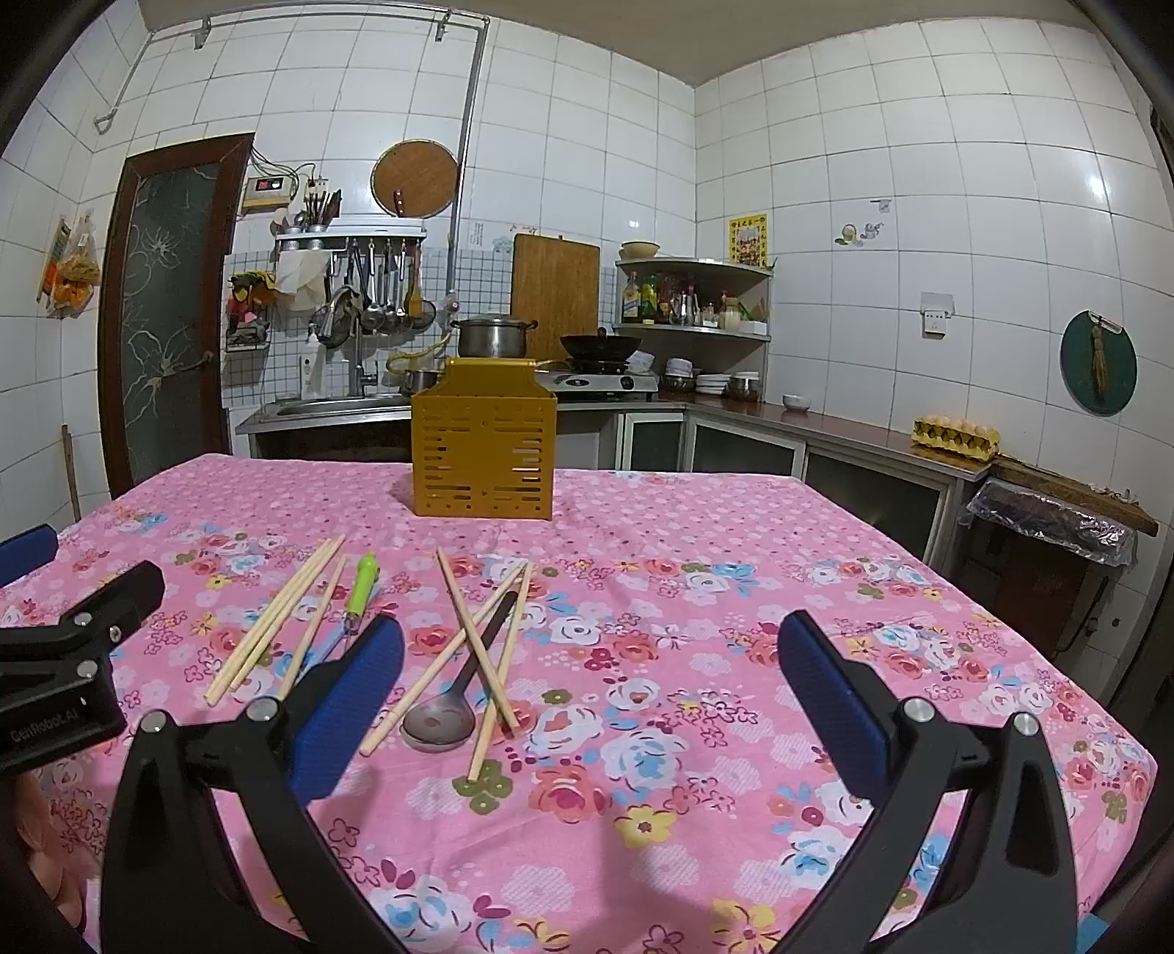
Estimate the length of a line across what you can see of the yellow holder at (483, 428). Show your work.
Actual size ≈ 15.0 cm
Edges: (412, 435), (554, 440)
Size in the image = √((554 - 412)² + (440 - 435)²) = 142 px
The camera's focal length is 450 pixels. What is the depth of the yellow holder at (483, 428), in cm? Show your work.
Depth = focal length × actual size / size in the image = 450 × 15.0 / 142 = 47.5 cm
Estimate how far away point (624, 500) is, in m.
0.555
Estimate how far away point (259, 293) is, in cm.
119.4
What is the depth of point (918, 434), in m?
1.164
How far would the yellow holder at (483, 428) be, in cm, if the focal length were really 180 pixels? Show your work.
Depth = focal length × actual size / size in the image = 180 × 15.0 / 142 = 19.0 cm
